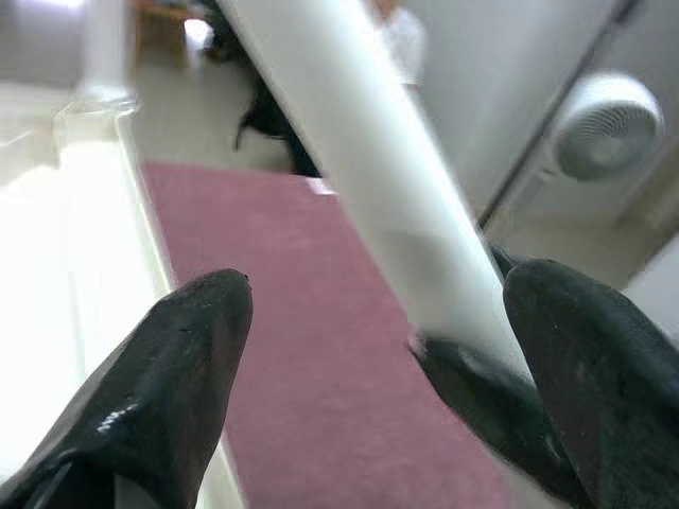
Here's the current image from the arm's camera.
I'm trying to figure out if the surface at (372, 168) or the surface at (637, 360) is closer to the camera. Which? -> the surface at (637, 360)
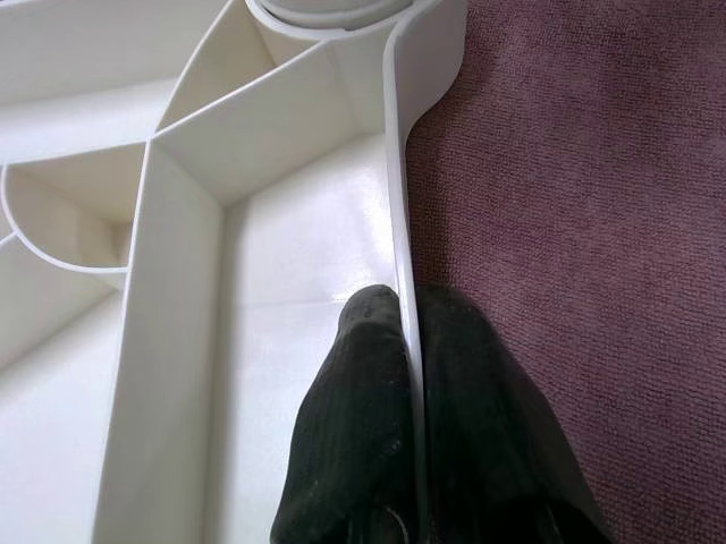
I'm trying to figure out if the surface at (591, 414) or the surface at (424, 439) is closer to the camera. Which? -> the surface at (424, 439)
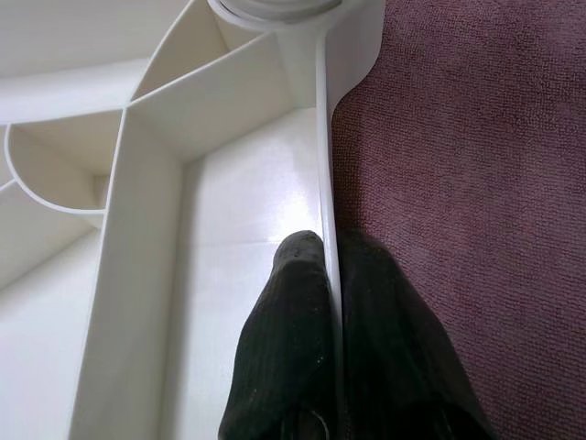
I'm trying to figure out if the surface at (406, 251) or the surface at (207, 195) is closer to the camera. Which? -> the surface at (406, 251)
